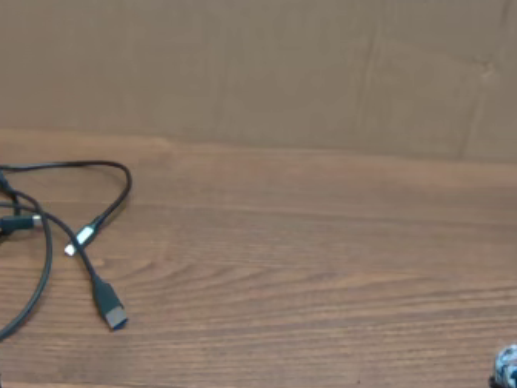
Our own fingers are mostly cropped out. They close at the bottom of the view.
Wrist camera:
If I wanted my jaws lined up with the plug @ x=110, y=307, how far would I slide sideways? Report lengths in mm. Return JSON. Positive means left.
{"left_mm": 95}
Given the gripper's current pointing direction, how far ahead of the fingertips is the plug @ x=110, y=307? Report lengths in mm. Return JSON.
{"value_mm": 204}
